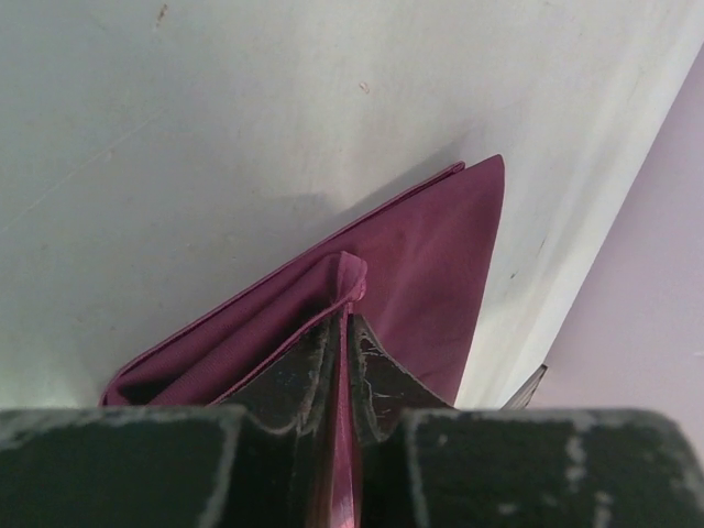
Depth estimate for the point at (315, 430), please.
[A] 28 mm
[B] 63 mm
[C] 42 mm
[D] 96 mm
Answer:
B
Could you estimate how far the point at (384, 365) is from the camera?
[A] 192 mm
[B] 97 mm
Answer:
B
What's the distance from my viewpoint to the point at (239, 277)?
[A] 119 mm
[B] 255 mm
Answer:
A
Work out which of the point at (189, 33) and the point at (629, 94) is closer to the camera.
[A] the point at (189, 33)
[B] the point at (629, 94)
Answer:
A
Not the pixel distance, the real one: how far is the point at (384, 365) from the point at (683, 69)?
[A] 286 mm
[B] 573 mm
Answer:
B
